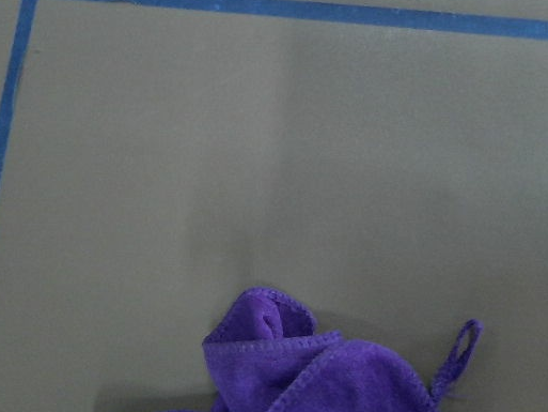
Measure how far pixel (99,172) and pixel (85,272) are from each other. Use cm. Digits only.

5.4

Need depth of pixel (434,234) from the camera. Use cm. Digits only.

24.4

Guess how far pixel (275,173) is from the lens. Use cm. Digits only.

25.9

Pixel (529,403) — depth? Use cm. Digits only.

23.1

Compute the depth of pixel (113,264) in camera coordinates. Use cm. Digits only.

26.9

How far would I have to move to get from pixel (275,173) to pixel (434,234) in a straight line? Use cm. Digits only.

8.7

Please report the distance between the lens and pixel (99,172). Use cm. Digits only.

27.5

